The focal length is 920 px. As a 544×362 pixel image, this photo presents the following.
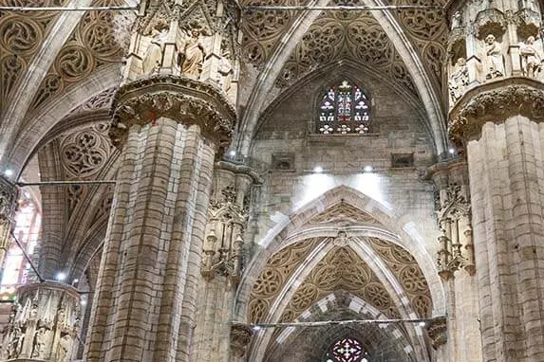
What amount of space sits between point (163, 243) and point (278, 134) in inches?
408

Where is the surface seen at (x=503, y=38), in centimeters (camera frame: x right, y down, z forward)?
(327, -202, 1278)

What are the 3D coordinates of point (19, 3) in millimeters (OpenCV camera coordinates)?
(-5083, -3603, 18889)

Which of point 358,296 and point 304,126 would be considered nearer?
point 304,126

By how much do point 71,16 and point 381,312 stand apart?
1216 cm

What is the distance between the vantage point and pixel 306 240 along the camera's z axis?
2379cm

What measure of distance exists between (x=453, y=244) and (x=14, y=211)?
878 cm

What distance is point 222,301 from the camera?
18.1 meters

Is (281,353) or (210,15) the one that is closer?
(210,15)

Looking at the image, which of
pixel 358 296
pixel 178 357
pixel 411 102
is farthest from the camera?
pixel 358 296

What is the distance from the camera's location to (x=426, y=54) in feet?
65.9

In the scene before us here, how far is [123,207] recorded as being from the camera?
11914mm

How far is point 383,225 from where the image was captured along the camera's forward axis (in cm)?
2101

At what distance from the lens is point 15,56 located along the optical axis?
19398 millimetres

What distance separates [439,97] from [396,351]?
890 centimetres

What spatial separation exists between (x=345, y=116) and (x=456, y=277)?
234 inches

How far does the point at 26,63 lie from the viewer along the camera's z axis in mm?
19392

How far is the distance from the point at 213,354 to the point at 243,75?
21.5ft

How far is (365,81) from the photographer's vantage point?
876 inches

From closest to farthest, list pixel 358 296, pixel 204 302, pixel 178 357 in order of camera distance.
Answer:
pixel 178 357 < pixel 204 302 < pixel 358 296

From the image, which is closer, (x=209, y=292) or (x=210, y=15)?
(x=210, y=15)

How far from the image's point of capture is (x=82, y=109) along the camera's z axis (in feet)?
69.4

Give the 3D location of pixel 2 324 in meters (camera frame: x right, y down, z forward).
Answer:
(-7.05, 3.75, 25.24)
